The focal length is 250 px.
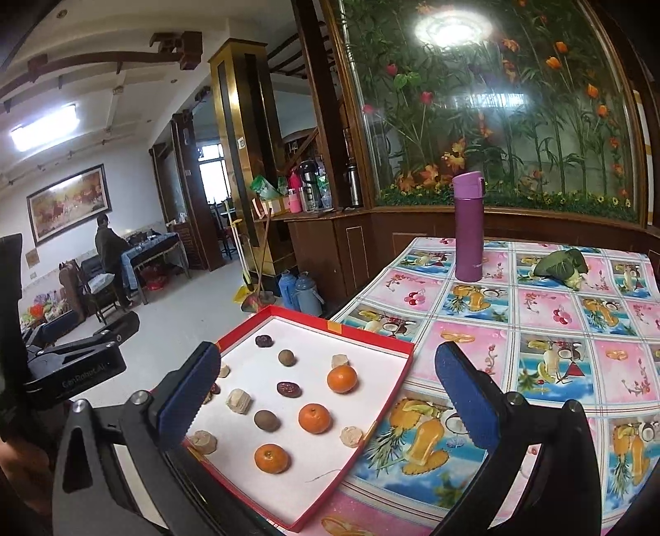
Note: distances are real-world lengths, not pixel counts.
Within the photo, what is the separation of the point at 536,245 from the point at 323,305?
1.580 meters

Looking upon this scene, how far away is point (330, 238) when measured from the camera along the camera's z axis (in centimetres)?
162.6

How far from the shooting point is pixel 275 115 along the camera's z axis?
2012mm

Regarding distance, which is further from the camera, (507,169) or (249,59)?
(249,59)

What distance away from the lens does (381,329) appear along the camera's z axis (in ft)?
1.294

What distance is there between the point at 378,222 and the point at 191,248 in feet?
10.501

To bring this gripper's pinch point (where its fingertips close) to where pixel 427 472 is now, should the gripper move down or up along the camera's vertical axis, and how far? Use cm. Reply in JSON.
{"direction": "down", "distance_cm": 14.7}

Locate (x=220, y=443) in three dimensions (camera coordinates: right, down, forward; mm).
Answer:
(-119, 190, 217)

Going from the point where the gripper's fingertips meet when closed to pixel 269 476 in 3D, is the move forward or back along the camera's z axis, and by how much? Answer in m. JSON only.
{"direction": "forward", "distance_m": 0.053}

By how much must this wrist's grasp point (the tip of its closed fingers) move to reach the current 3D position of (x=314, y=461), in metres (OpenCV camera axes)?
(-0.014, 0.148, 0.068)

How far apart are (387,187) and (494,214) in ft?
2.254

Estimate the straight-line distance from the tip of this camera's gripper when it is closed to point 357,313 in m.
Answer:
0.312

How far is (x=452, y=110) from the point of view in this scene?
1033 mm

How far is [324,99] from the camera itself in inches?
56.56

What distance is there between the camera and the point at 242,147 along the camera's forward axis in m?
1.899

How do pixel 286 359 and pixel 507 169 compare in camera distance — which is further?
pixel 507 169

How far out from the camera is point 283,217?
1.834 m

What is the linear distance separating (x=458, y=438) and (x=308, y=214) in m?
1.664

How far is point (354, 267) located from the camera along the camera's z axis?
169.0 cm

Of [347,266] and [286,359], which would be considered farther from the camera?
[347,266]

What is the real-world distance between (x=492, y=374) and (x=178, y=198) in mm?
4719

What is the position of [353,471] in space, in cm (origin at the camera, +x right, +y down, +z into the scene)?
(2.5, 18.9, 18.5)

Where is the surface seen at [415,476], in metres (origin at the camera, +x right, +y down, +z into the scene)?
(0.080, 0.186, 0.165)

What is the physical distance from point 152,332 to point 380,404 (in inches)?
101.60

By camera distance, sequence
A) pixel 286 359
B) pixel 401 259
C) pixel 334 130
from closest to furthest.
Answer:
pixel 286 359, pixel 401 259, pixel 334 130

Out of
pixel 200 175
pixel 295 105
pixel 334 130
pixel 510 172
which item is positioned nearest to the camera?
pixel 510 172

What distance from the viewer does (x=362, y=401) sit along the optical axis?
0.262 meters
